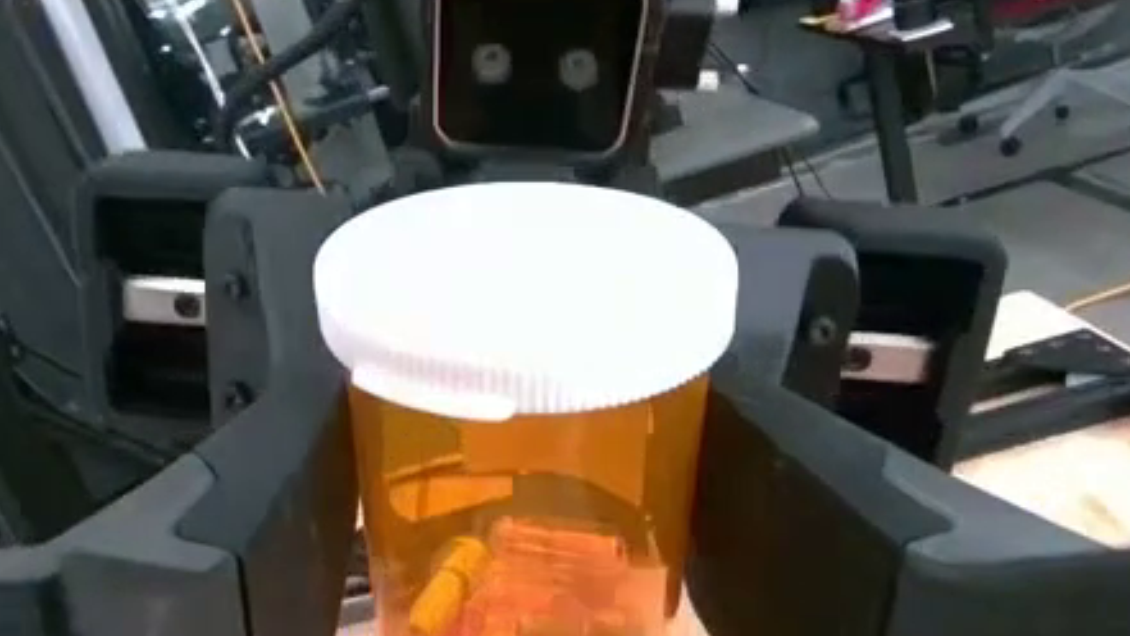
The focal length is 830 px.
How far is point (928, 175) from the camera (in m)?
3.125
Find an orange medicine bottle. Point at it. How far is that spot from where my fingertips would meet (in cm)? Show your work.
Where the fingertips would meet: pixel (528, 379), depth ≈ 10.9 cm
Orange medicine bottle: pixel (529, 301), depth ≈ 8.6 cm
Forward = object depth − fingertip depth = 8.6 − 10.9 = -2.3 cm
Right of the fingertips ≈ -0.2 cm
Down from the fingertips ≈ -1.2 cm
Distance = √(forward² + right² + down²) = √((-2.3)² + (-0.2)² + (-1.2)²) = 2.6 cm
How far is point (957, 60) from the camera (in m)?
3.334
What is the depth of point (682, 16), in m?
0.187
